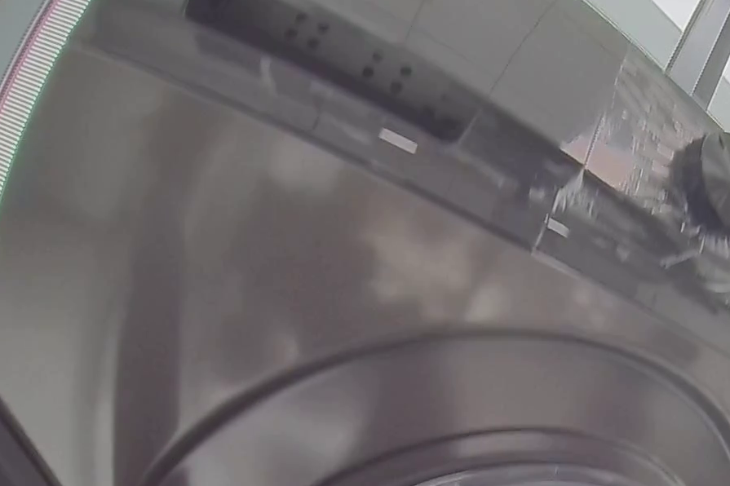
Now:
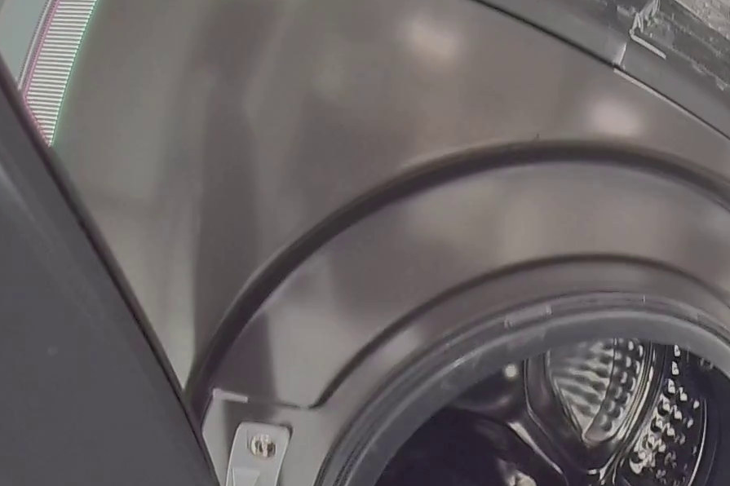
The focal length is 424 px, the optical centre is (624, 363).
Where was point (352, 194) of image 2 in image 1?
[269, 370]
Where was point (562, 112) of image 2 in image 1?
[480, 294]
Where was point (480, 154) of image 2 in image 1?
[396, 336]
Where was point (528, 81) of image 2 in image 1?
[448, 263]
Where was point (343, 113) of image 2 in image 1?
[262, 289]
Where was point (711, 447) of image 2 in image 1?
out of view
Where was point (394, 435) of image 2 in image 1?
out of view
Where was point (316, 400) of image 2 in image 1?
out of view
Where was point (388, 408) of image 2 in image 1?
out of view
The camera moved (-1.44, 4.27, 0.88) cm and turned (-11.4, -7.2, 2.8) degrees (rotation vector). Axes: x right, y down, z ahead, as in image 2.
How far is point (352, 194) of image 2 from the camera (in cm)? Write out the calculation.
Match in image 1: (269, 370)
Lens distortion: too large to triangulate
Depth ≈ 13.1 cm
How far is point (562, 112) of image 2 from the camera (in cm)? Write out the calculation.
Match in image 1: (480, 294)
Lens distortion: too large to triangulate
Depth ≈ 15.5 cm
